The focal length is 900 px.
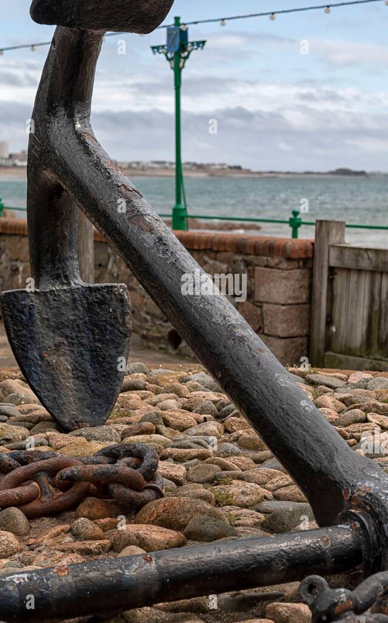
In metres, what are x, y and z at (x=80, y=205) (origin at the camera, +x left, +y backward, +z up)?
(0.34, -2.66, 0.31)

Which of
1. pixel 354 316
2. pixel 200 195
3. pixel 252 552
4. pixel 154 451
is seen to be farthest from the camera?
pixel 200 195

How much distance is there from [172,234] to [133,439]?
1054 millimetres

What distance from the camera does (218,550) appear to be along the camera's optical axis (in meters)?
1.73

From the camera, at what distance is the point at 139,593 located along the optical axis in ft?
5.43

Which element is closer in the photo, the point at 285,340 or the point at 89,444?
the point at 89,444

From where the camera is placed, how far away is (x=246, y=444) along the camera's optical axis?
10.6 ft

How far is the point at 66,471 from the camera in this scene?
2.41 metres

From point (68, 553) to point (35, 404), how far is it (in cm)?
165

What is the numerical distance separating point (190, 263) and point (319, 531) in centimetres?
84

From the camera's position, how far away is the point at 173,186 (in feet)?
259

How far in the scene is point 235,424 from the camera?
3484 millimetres

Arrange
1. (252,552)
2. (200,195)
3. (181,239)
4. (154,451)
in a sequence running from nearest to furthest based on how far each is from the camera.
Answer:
(252,552) < (154,451) < (181,239) < (200,195)

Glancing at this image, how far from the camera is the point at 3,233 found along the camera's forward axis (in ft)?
30.2

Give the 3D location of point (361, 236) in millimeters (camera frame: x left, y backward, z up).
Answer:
(-5628, -29968, 2508)

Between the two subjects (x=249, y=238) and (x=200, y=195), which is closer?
(x=249, y=238)

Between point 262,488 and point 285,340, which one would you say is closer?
point 262,488

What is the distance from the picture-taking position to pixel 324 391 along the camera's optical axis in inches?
160

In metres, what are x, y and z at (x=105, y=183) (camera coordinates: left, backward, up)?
(0.25, -2.57, 0.36)

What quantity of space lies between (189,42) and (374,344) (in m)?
5.24

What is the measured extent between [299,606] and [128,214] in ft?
3.78

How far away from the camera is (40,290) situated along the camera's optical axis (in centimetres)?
321

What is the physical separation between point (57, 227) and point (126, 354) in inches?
20.5
